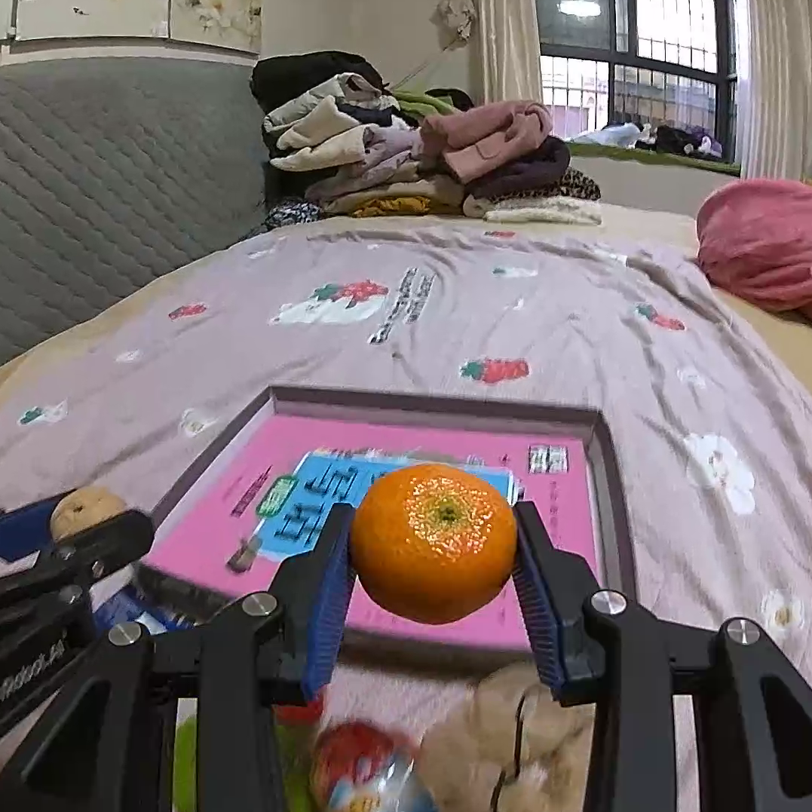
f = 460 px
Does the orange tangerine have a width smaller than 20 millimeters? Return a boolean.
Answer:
False
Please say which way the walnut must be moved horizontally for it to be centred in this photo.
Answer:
Right.
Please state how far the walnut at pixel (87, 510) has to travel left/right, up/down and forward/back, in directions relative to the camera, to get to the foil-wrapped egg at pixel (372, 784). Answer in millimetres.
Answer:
109 millimeters right, 96 millimeters down, 13 millimeters back.
